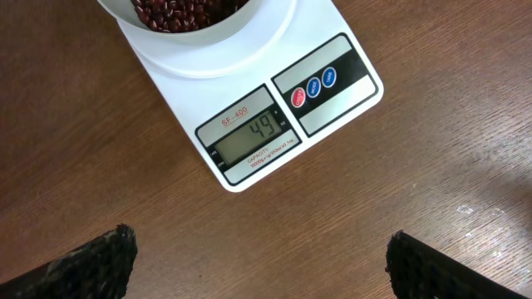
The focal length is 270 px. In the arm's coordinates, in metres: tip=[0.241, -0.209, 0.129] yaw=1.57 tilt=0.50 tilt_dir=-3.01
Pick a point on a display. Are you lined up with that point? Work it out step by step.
Display: at (261, 129)
Spot straight below the gripper: (276, 196)
Gap right in the image ~ -0.012 m
Gap up in the image ~ 0.055 m
Image right, in the arm's axes = (cos(yaw), sin(yaw)) = (cos(1.57), sin(1.57)) = (0.001, 1.000)
Image up, in the arm's axes = (-sin(yaw), cos(yaw)) = (-1.000, 0.001)
Move = gap right * image right + gap up * image up = -0.012 * (0.001, 1.000) + 0.055 * (-1.000, 0.001) = (-0.055, -0.012) m
Target = tip + move = (0.241, -0.209) + (-0.055, -0.012) = (0.186, -0.221) m
Length of the move = sqrt((-0.055)**2 + (-0.012)**2) = 0.056 m
Lined up (within 0.02 m)? 0.056 >= 0.02, so no
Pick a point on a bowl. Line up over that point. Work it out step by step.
Bowl: at (220, 31)
Spot straight below the gripper: (276, 196)
Gap right in the image ~ -0.036 m
Gap up in the image ~ 0.115 m
Image right, in the arm's axes = (cos(yaw), sin(yaw)) = (cos(1.57), sin(1.57)) = (0.001, 1.000)
Image up, in the arm's axes = (-sin(yaw), cos(yaw)) = (-1.000, 0.001)
Move = gap right * image right + gap up * image up = -0.036 * (0.001, 1.000) + 0.115 * (-1.000, 0.001) = (-0.115, -0.036) m
Target = tip + move = (0.241, -0.209) + (-0.115, -0.036) = (0.126, -0.245) m
Length of the move = sqrt((-0.115)**2 + (-0.036)**2) = 0.121 m
Lined up already (within 0.02 m)? 0.121 >= 0.02, so no
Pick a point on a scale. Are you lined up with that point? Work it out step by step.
Scale: at (264, 90)
Spot straight below the gripper: (276, 196)
Gap right in the image ~ -0.009 m
Gap up in the image ~ 0.085 m
Image right, in the arm's axes = (cos(yaw), sin(yaw)) = (cos(1.57), sin(1.57)) = (0.001, 1.000)
Image up, in the arm's axes = (-sin(yaw), cos(yaw)) = (-1.000, 0.001)
Move = gap right * image right + gap up * image up = -0.009 * (0.001, 1.000) + 0.085 * (-1.000, 0.001) = (-0.085, -0.009) m
Target = tip + move = (0.241, -0.209) + (-0.085, -0.009) = (0.156, -0.218) m
Length of the move = sqrt((-0.085)**2 + (-0.009)**2) = 0.085 m
Lined up (within 0.02 m)? 0.085 >= 0.02, so no
